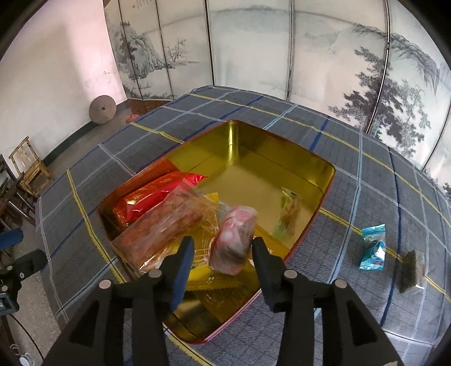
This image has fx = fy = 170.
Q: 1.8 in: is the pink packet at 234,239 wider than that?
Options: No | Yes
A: No
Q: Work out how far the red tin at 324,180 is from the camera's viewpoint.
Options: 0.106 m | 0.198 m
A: 0.198 m
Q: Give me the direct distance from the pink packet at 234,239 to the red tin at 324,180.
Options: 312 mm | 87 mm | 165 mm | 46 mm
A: 165 mm
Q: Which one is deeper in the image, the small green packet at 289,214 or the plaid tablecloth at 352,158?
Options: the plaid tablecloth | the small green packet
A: the plaid tablecloth
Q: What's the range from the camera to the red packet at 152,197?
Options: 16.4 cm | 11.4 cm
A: 16.4 cm
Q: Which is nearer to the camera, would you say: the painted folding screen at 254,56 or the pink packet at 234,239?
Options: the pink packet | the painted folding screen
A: the pink packet
